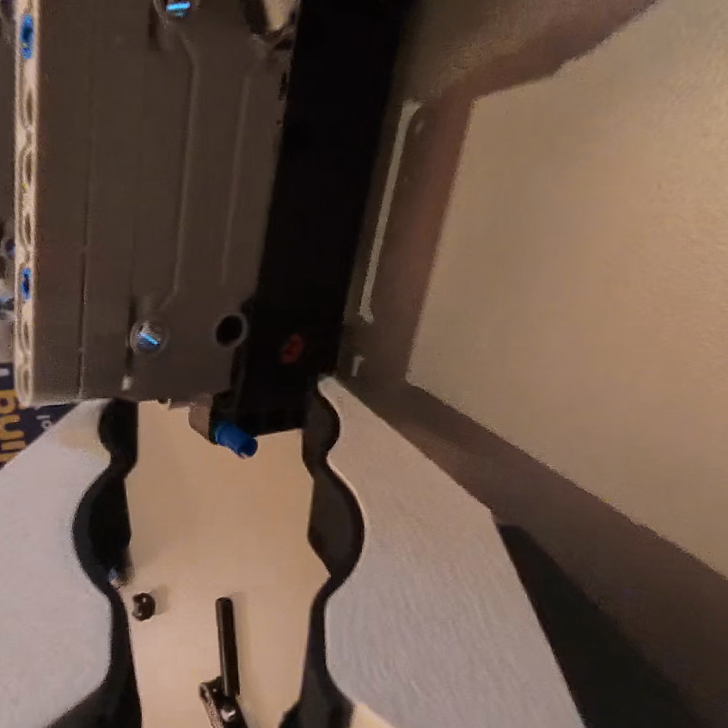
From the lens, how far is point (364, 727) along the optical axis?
0.065m

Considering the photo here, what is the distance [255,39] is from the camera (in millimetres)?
110

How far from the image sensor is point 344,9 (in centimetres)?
12.7

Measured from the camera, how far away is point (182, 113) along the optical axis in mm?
105

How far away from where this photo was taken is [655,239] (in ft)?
0.366

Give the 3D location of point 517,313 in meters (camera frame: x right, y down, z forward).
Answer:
(0.024, -0.007, 0.127)

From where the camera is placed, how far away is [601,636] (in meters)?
0.081

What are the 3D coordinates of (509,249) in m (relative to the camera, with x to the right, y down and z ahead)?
(0.022, -0.018, 0.128)

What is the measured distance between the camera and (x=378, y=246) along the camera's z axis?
148 mm

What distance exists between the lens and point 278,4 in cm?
9.9

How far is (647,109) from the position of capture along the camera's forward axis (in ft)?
0.368
